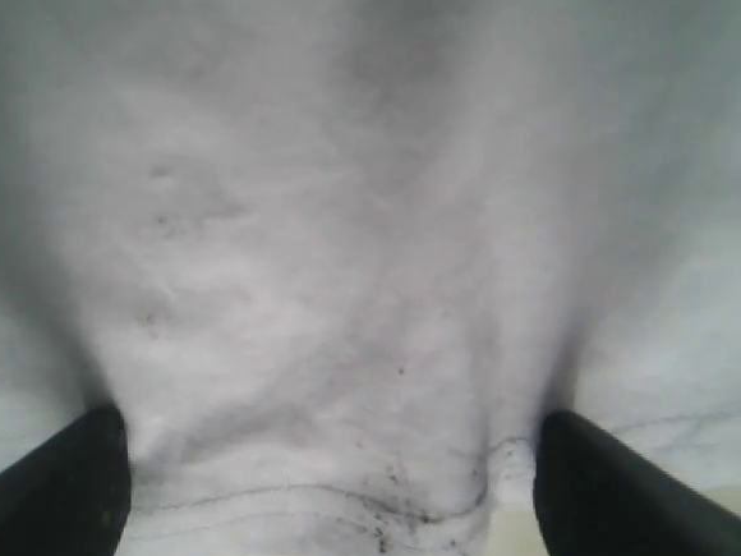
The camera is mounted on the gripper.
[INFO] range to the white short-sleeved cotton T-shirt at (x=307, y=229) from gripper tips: 47 mm
